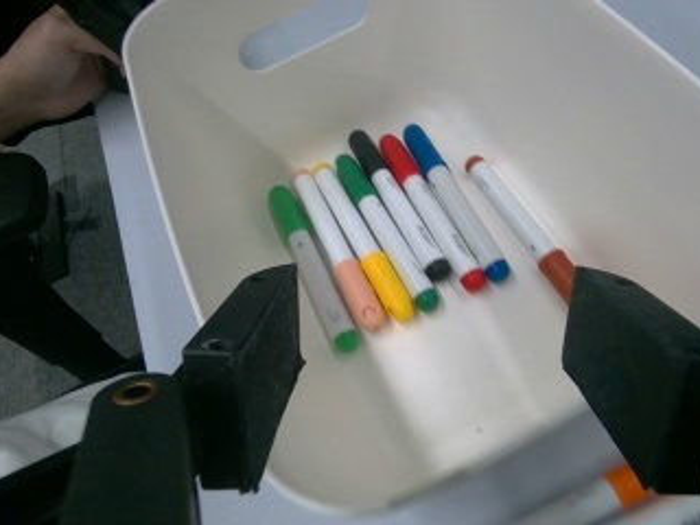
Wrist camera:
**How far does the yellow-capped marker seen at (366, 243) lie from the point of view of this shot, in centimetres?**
Approximately 29.9cm.

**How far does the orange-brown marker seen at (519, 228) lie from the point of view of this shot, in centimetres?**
Approximately 28.3cm.

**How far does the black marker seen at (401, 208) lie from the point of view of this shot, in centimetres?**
Approximately 30.6cm.

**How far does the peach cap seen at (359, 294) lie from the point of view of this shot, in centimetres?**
Approximately 28.3cm.

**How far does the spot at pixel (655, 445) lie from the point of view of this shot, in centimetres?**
Approximately 6.9cm.

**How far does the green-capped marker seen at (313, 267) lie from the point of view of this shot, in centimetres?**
Approximately 30.2cm.

